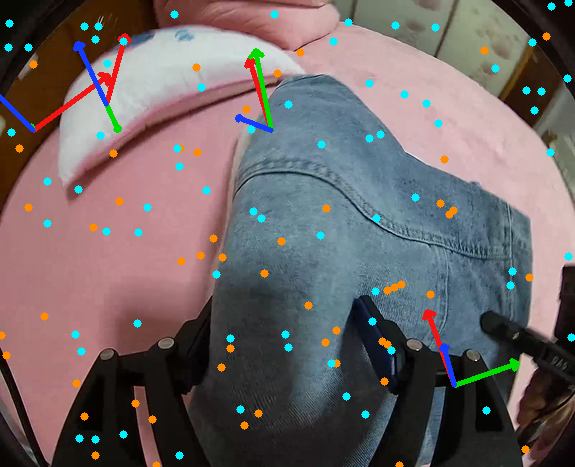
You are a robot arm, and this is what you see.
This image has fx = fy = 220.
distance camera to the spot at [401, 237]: 5 inches
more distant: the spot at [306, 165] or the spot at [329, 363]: The spot at [306, 165]
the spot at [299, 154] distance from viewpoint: 5 inches
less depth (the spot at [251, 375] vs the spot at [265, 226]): The spot at [251, 375]
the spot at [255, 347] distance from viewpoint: 3 inches
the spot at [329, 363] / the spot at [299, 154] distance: 4 inches
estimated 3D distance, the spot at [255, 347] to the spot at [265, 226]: 2 inches
